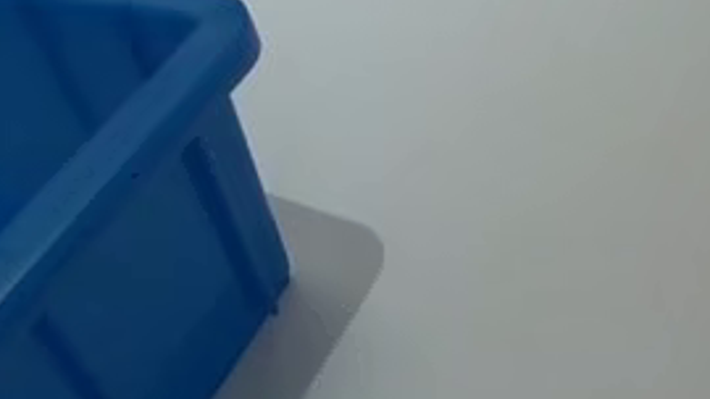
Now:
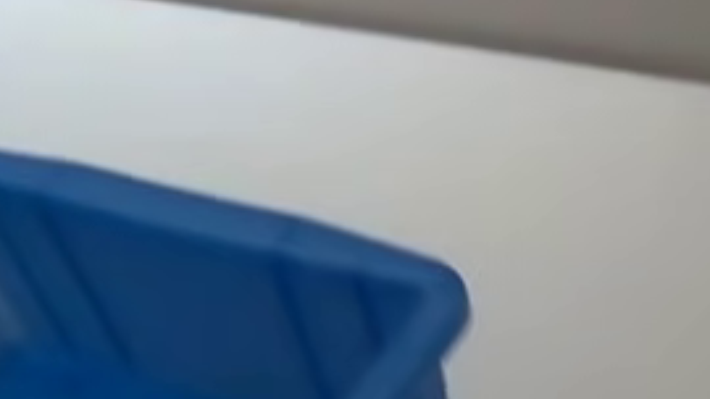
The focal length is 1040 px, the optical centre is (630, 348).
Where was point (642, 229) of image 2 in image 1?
[504, 4]
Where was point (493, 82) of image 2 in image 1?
out of view
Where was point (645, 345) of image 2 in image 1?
[505, 123]
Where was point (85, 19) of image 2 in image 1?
out of view
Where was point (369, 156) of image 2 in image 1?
out of view
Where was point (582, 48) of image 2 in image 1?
out of view
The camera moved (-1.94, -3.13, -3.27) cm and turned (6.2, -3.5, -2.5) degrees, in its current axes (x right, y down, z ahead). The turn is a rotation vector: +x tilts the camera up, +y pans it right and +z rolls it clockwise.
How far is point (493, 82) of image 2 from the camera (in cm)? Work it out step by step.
Same point in image 1: out of view, so can't triangulate
Estimated depth ~ 43.0 cm
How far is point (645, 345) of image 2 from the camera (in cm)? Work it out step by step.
Same point in image 1: (505, 123)
Lens distortion: small
Without the rotation = (505, 123) rotated by (-6.2, 3.5, 2.5) degrees = (578, 236)
Disparity in y = 236 - 345 = -109 px
Pixels from centre = 236 - 348 = -112 px
Depth = (focal length * move down - pixels from centre * move ahead) / disparity = (1040 * (-3.13) - (-112) * (-3.27)) / (-109) = (-3255.2 - 366.24) / (-109) = -3621.44 / (-109) = 33.2 cm
